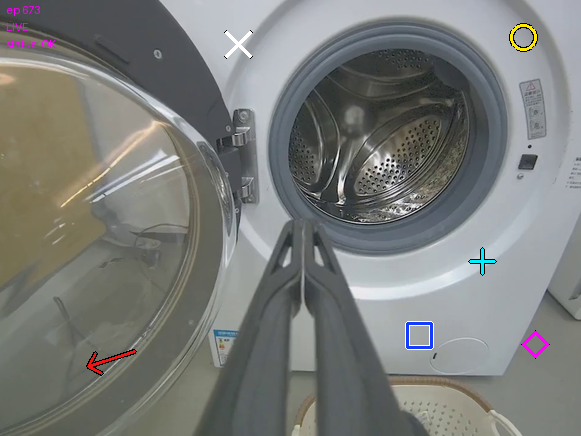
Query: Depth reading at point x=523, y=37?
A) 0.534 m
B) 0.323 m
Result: B)
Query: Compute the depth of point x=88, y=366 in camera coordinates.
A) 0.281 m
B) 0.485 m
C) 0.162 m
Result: A)
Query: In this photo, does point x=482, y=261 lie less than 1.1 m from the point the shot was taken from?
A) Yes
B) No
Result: A)
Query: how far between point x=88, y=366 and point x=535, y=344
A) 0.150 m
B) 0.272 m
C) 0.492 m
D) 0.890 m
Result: D)
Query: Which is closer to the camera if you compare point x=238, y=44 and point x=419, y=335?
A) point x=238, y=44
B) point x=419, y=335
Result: A)
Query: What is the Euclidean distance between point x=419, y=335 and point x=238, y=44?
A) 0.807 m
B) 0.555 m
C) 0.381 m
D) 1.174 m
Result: B)
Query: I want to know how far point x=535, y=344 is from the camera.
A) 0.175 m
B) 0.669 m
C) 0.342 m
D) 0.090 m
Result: B)
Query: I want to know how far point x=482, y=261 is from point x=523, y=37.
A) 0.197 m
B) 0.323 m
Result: B)
